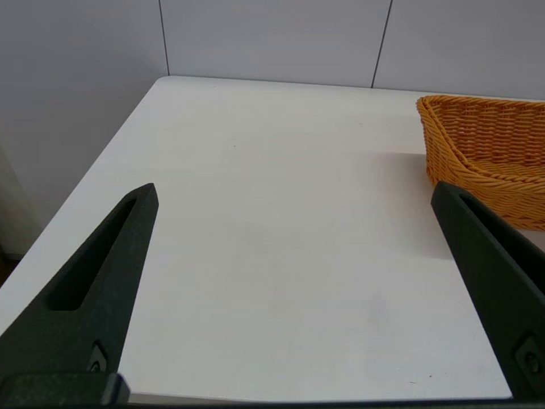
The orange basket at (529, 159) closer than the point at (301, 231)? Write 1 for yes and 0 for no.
0

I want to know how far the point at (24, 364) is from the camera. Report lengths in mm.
roughly 62 mm

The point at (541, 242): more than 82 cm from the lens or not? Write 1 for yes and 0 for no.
0

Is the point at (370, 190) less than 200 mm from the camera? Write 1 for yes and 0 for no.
0

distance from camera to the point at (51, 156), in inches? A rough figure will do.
roughly 33 in

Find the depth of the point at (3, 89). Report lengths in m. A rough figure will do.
roughly 0.74 m

